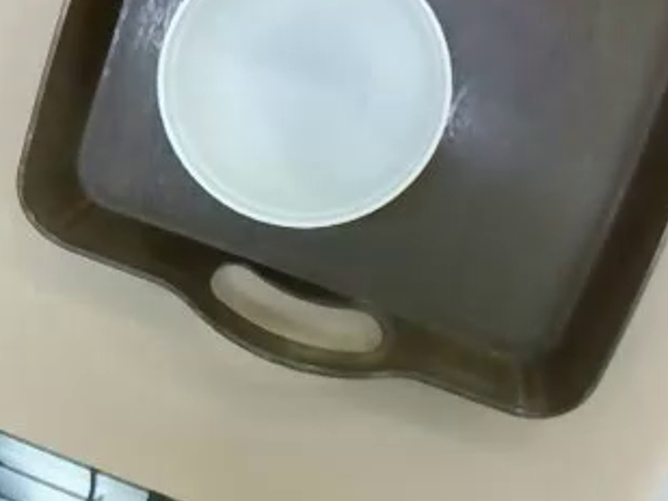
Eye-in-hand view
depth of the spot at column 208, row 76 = 0.325 m
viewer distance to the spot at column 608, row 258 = 0.362 m
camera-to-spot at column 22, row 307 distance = 0.385 m
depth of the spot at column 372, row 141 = 0.342 m
